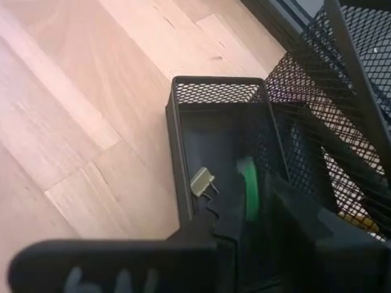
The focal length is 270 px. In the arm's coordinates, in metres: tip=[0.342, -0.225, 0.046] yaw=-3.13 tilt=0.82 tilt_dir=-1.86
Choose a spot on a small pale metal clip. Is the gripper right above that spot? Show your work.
Small pale metal clip: at (202, 182)
Spot straight below the gripper: (221, 210)
Error right in the image ≈ -0.014 m
Error up in the image ≈ 0.014 m
Image right, in the arm's axes = (cos(yaw), sin(yaw)) = (cos(-3.13), sin(-3.13)) = (-1.000, -0.012)
Image up, in the arm's axes = (-sin(yaw), cos(yaw)) = (0.012, -1.000)
Move = error right × image right + error up × image up = -0.014 × (-1.000, -0.012) + 0.014 × (0.012, -1.000) = (0.014, -0.014) m
New position = tip + move = (0.342, -0.225) + (0.014, -0.014) = (0.356, -0.239) m
Length of the move = √(0.014² + (-0.014)²) = 0.01980 m
Lined up (within 0.02 m)? 0.01980 < 0.02, so yes
